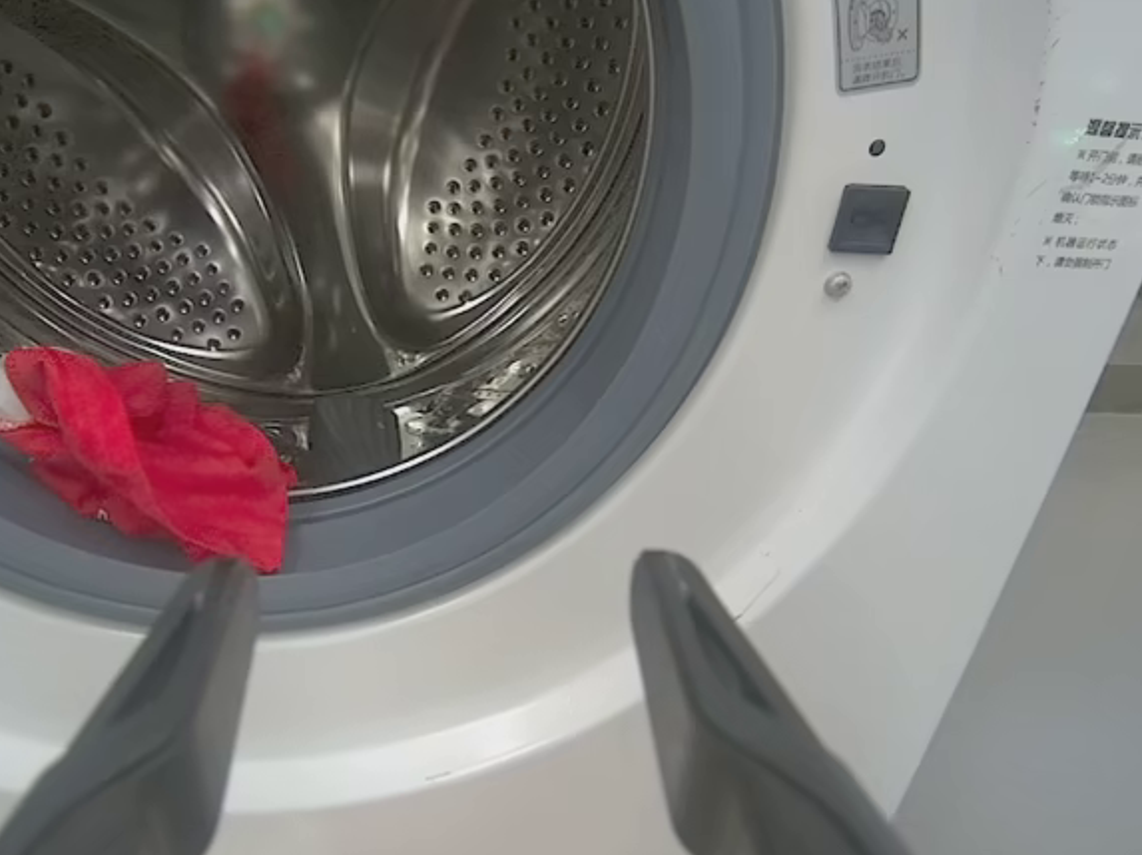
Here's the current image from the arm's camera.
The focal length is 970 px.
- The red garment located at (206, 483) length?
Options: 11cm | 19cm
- 11cm
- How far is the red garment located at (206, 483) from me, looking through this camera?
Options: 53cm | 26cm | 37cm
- 37cm
